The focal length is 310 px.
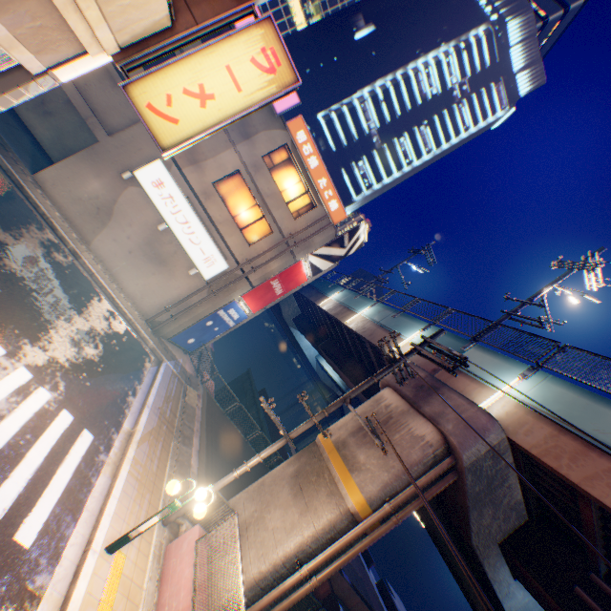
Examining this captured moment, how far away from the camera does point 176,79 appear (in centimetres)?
606

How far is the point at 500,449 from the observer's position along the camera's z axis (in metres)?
8.43

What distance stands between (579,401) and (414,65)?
5384 cm

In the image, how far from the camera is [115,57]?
577 cm

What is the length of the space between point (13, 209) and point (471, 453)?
17100 millimetres

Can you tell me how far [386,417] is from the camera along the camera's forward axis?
10094 millimetres

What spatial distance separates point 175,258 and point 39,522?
40.8 ft

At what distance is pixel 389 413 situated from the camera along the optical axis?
10.2 meters

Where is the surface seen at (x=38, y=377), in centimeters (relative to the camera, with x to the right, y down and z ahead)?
(-679, 183, 777)

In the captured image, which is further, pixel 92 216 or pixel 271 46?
pixel 92 216

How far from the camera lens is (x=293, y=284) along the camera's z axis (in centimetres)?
2028

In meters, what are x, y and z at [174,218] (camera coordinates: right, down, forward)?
(-6.68, -4.44, 15.54)

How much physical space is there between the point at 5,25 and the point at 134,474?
974 centimetres

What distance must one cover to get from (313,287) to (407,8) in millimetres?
45234

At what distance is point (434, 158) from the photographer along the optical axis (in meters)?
49.5

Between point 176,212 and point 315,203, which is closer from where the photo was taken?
point 176,212

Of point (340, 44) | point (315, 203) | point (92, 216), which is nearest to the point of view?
point (92, 216)

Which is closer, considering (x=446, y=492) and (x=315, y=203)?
(x=446, y=492)

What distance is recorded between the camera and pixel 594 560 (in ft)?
25.0

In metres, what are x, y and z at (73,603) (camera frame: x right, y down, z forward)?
(-4.04, 5.20, 5.33)

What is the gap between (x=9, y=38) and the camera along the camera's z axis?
4.58 meters

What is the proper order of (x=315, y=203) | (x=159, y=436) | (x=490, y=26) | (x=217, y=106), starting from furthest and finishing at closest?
(x=490, y=26) → (x=315, y=203) → (x=159, y=436) → (x=217, y=106)

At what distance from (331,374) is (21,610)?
27083mm
